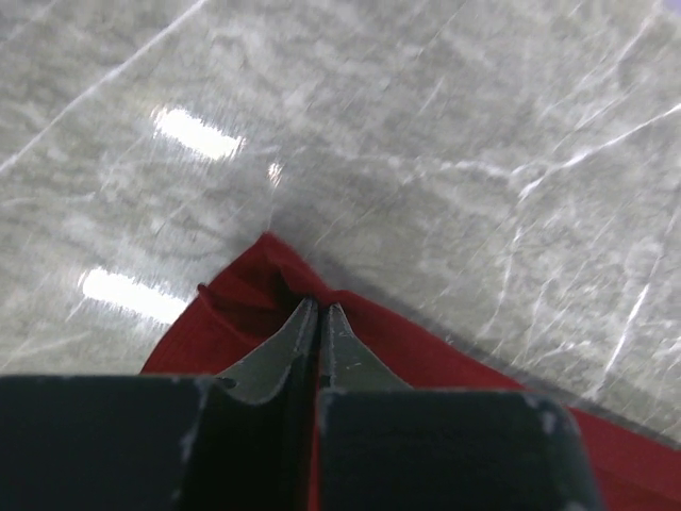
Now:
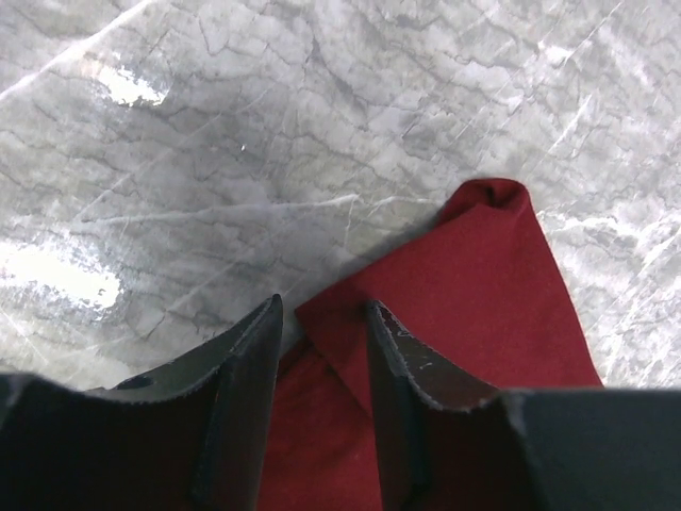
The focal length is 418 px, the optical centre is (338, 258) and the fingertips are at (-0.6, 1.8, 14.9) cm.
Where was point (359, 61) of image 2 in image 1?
[272, 65]
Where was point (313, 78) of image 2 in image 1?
[245, 77]
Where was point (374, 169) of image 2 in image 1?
[289, 130]
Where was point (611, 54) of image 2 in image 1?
[455, 47]
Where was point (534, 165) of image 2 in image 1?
[407, 124]
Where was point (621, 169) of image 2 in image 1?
[482, 126]
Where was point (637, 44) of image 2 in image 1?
[476, 39]
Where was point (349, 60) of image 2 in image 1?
[266, 65]
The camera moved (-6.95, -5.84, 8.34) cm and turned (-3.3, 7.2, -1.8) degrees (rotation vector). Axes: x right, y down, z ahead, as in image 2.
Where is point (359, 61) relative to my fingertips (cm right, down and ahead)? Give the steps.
Same point in image 1: (272, 65)
Lens distortion: small
Corrected for the turn = (272, 65) rotated by (3.3, -7.2, 1.8) degrees = (221, 26)
Disparity in x = 221 − 359 = -138 px
Pixels from centre = 221 − 338 = -117 px
Depth = (focal length × move right − pixels from centre × move ahead) ÷ disparity = (418 × (-6.95) − (-117) × 8.34) ÷ (-138) = (-2905.1 − (-975.78)) ÷ (-138) = -1929.32 ÷ (-138) = 14.0 cm
Right of the camera = (x − centre x) × depth ÷ focal length = (359 − 338) × 14.0 ÷ 418 = 0.7 cm
Down from the camera = (y − centre y) × depth ÷ focal length = (61 − 258) × 14.0 ÷ 418 = -6.6 cm
From the fingertips = (right, down, depth) − fingertips = (0.7, -6.6, 14.0) − (-0.6, 1.8, 14.9) = (1.3, -8.4, -0.9) cm
Would closing now pinch that exact spot? no
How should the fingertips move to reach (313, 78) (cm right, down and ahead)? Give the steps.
Same point in image 1: (245, 77)
Lens distortion: small
Corrected for the turn = (245, 77) rotated by (3.3, -7.2, 1.8) degrees = (191, 36)
Disparity in x = 191 − 313 = -122 px
Pixels from centre = 191 − 338 = -147 px
Depth = (focal length × move right − pixels from centre × move ahead) ÷ disparity = (418 × (-6.95) − (-147) × 8.34) ÷ (-122) = (-2905.1 − (-1225.98)) ÷ (-122) = -1679.12 ÷ (-122) = 13.8 cm
Right of the camera = (x − centre x) × depth ÷ focal length = (313 − 338) × 13.8 ÷ 418 = -0.8 cm
Down from the camera = (y − centre y) × depth ÷ focal length = (78 − 258) × 13.8 ÷ 418 = -5.9 cm
From the fingertips = (right, down, depth) − fingertips = (-0.8, -5.9, 13.8) − (-0.6, 1.8, 14.9) = (-0.2, -7.7, -1.1) cm
Would closing now pinch that exact spot? no
